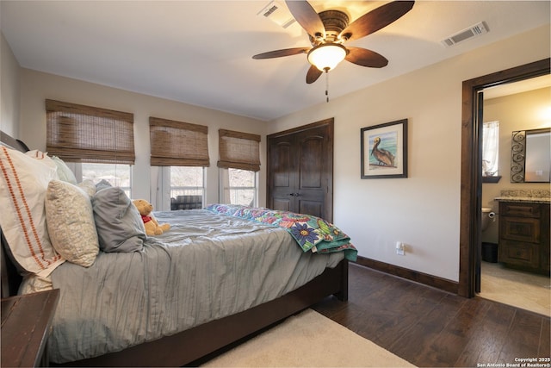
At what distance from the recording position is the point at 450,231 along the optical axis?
2465 mm

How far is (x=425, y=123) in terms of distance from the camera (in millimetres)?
2666

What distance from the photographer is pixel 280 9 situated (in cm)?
177

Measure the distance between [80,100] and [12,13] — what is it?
1.29 metres

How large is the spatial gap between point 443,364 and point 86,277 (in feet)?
6.90

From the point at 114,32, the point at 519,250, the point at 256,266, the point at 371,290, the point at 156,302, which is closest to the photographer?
the point at 156,302

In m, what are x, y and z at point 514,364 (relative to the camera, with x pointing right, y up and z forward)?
(1.52, -1.14, 1.48)

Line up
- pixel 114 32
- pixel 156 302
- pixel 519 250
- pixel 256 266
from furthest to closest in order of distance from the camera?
pixel 519 250, pixel 114 32, pixel 256 266, pixel 156 302

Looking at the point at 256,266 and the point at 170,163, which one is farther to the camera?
the point at 170,163

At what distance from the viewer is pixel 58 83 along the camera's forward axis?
2.90m

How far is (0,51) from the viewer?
2023 millimetres

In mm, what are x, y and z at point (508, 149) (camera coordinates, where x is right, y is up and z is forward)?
(3455, 511, 3453)

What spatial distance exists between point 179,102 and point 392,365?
13.5ft

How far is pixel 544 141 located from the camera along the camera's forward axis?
3168 millimetres

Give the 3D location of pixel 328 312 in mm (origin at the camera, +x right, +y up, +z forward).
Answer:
(465, -1126, 2043)

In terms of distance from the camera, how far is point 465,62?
93.8 inches

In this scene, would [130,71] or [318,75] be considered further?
[130,71]

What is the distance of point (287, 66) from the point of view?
266 centimetres

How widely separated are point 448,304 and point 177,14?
3478 mm

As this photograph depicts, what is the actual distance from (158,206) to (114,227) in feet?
8.43

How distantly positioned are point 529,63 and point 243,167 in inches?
151

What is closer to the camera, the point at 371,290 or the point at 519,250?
the point at 371,290

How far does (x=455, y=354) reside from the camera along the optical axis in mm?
1548
